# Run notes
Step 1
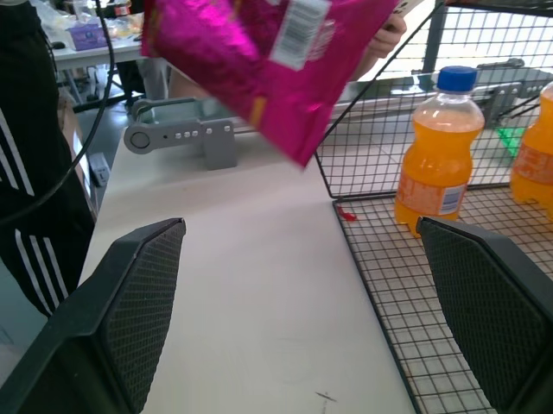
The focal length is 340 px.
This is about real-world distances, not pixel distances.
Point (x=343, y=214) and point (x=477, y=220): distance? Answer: 144 mm
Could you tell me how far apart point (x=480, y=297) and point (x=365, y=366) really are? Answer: 195 mm
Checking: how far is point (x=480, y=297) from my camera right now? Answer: 72 mm
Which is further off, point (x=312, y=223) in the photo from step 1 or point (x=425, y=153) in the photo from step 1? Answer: point (x=312, y=223) in the photo from step 1
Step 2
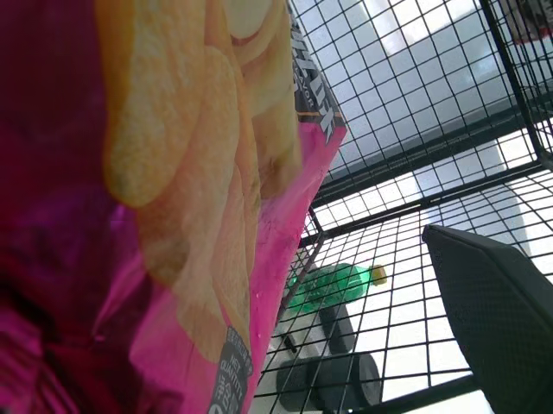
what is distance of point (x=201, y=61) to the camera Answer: 59 mm
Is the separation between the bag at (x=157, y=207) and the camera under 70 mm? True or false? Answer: true
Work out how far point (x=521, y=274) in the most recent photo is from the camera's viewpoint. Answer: 66 mm
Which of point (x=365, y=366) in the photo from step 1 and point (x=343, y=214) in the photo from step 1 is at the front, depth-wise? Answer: point (x=365, y=366) in the photo from step 1
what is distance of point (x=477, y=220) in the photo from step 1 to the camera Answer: 366 mm
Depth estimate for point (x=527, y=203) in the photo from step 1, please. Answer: 384 mm
